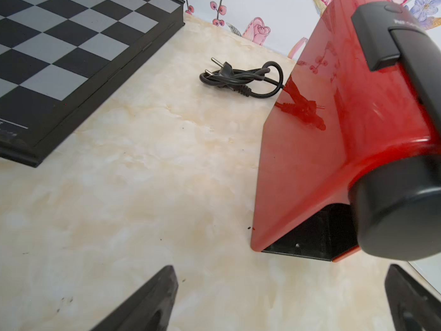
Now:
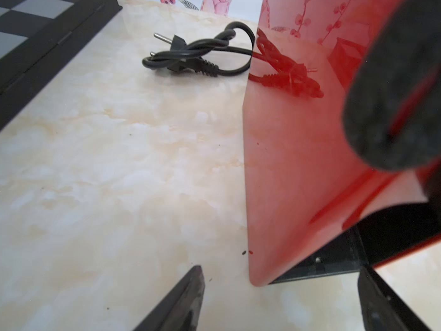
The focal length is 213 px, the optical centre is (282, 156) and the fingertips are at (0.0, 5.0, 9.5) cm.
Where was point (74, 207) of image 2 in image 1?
[144, 170]
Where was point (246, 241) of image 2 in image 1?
[252, 221]
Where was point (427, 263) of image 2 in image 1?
[373, 268]
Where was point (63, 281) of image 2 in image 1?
[135, 216]
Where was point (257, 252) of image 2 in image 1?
[258, 229]
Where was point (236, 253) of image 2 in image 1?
[243, 227]
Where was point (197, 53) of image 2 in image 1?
[241, 82]
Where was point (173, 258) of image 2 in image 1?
[203, 220]
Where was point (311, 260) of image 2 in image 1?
[293, 244]
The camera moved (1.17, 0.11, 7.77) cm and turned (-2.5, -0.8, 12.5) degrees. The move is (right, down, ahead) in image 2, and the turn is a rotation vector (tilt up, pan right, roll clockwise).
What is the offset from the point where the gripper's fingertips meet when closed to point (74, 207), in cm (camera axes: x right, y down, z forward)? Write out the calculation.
Match in image 1: (144, 170)
Lens distortion: small
Corrected for the turn = (144, 170) rotated by (2.5, 0.8, -12.5) degrees = (154, 189)
Shift in x = 154 - 74 = 80 px
Pixels from centre = 154 - 282 = -128 px
Depth = (focal length * move right - pixels from centre * move ahead) / shift = (213 * 1.17 - (-128) * 7.77) / 80 = (249.21 - (-994.56)) / 80 = 1243.77 / 80 = 15.5 cm
Right of the camera ≈ -15.2 cm
Down from the camera ≈ 3.5 cm
Offset = (right, down, depth) - fingertips = (-15.2, 3.5, 15.5) - (0.0, 5.0, 9.5) = (-15.2, -1.5, 6.0) cm
Would closing now pinch that exact spot? no
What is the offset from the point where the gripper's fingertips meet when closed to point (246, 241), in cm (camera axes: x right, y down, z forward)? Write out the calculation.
Match in image 1: (252, 221)
Lens distortion: small
Corrected for the turn = (252, 221) rotated by (2.5, 0.8, -12.5) degrees = (269, 215)
Shift in y = 215 - 241 = -26 px
Pixels from centre = 215 - 156 = 59 px
Depth = (focal length * move down - pixels from centre * move ahead) / shift = (213 * 0.11 - 59 * 7.77) / (-26) = (23.43 - 458.43) / (-26) = -435 / (-26) = 16.7 cm
Right of the camera ≈ -2.8 cm
Down from the camera ≈ 6.2 cm
Offset = (right, down, depth) - fingertips = (-2.8, 6.2, 16.7) - (0.0, 5.0, 9.5) = (-2.8, 1.2, 7.2) cm
Would closing now pinch that exact spot? no
